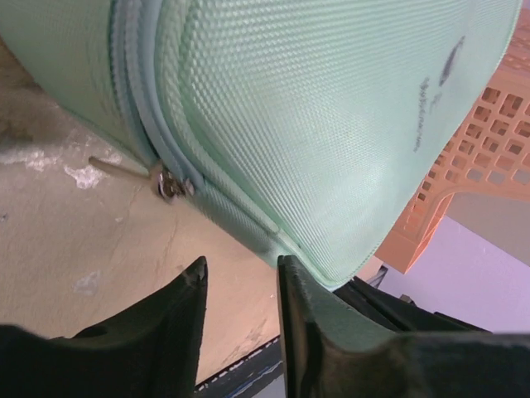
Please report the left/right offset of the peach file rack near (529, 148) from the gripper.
26.9 centimeters to the right
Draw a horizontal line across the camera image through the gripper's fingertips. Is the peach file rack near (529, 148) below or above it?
above
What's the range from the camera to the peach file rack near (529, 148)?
about 35.2 centimeters
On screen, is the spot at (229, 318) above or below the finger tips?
below
